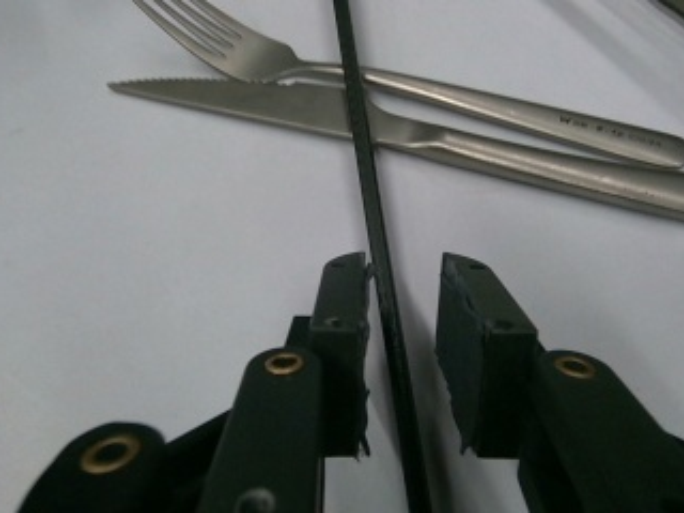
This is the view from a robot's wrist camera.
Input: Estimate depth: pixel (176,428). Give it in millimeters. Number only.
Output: 112
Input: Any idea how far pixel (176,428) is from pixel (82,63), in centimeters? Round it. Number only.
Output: 15
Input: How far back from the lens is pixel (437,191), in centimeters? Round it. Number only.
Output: 14
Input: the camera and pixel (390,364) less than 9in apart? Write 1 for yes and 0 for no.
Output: 1
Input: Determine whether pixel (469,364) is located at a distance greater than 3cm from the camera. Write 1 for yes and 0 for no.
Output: 1
